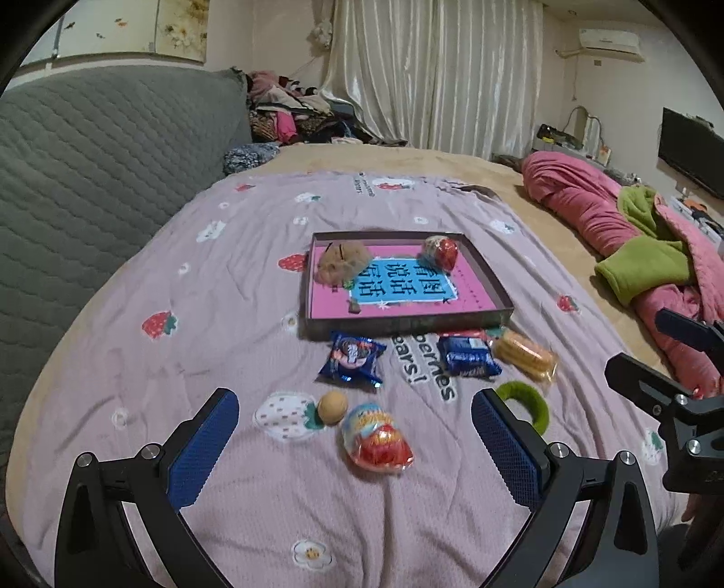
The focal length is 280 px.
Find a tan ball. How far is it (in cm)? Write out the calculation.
Pixel: (333, 405)
Endpoints: (318, 415), (347, 400)
Span in pixels = √((347 - 318)² + (415 - 400)²) = 33 px
True span ≈ 3.2 cm
Depth = focal length × true span / span in pixels = 280 × 3.2 / 33 = 27.2 cm
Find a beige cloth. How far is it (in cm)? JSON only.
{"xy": [305, 158], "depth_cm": 117.4}
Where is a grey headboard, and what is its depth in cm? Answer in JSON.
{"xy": [162, 137], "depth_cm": 60.4}
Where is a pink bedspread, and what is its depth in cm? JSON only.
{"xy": [582, 195], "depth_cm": 64.9}
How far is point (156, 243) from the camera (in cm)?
51.5
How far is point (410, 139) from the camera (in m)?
2.301
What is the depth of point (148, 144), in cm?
54.6
